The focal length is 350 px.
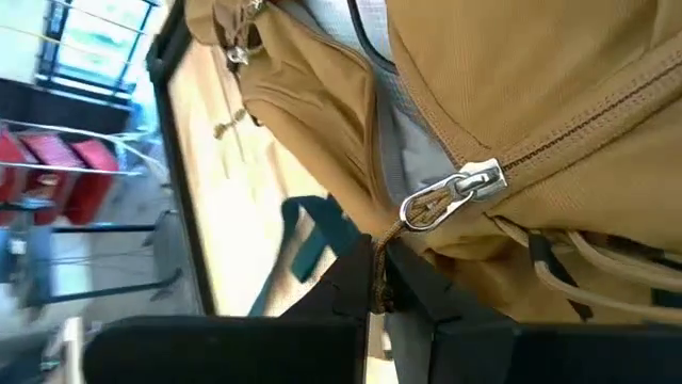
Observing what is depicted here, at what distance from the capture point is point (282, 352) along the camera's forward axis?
0.114 feet

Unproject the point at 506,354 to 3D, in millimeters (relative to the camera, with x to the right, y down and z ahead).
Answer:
(18, 18, 38)

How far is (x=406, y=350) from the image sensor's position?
0.244 ft

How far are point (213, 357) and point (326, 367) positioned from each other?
0.45 inches

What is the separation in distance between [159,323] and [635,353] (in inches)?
1.91

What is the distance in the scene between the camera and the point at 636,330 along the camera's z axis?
0.04 metres

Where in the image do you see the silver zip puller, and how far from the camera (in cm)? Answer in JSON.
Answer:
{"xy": [453, 197], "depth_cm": 11.9}

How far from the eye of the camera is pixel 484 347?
0.04 meters

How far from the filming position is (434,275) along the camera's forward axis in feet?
0.25

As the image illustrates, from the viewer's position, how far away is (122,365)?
35mm

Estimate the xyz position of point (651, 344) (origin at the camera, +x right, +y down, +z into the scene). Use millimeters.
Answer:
(31, 15, 35)

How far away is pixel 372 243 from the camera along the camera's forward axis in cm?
9.8

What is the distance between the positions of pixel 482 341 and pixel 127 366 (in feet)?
0.13

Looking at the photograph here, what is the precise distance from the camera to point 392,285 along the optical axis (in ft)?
0.27

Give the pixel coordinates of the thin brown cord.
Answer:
[378,282]
